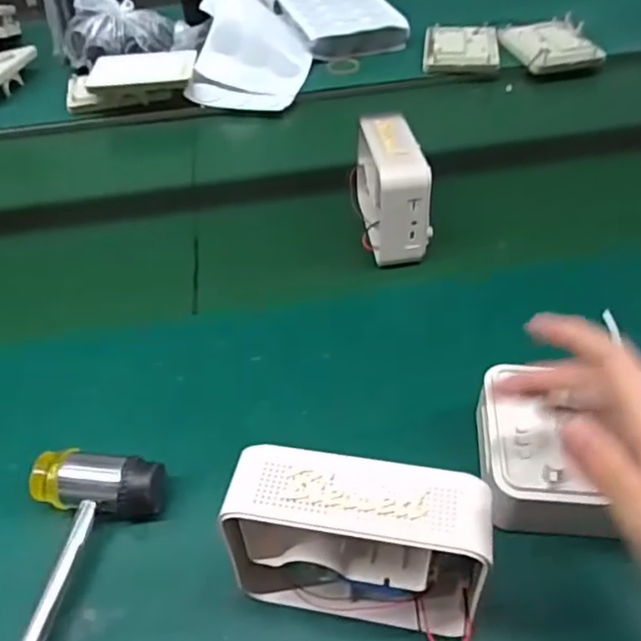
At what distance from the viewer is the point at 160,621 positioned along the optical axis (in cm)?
34.9

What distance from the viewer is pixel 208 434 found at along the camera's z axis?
0.43 m

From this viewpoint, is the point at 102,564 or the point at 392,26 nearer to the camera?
the point at 102,564

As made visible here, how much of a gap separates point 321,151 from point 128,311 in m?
0.40

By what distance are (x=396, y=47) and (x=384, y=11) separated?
7.4 centimetres

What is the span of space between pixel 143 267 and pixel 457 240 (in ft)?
0.99

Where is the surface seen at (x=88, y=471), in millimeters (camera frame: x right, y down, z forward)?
(-140, 91, 380)

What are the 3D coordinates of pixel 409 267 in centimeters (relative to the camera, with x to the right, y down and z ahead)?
(8.1, -4.8, 57.2)

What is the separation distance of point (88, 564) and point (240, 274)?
0.28 metres

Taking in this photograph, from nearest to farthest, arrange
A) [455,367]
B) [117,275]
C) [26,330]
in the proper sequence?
[455,367] → [26,330] → [117,275]

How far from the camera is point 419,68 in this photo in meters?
0.86

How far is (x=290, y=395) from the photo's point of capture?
45.2 cm

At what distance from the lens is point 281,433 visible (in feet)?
1.42

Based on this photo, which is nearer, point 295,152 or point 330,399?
point 330,399

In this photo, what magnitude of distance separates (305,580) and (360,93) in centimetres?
67.8

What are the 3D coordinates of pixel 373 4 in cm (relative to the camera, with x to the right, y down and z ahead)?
(8.1, -48.2, 96.2)

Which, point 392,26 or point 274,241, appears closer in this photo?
point 274,241

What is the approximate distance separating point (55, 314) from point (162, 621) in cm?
29.7

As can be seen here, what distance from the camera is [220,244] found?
0.61 metres

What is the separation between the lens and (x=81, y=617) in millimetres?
355

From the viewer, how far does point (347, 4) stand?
3.164 ft

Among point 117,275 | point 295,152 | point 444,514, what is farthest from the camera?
point 295,152

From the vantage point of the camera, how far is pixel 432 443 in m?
0.40
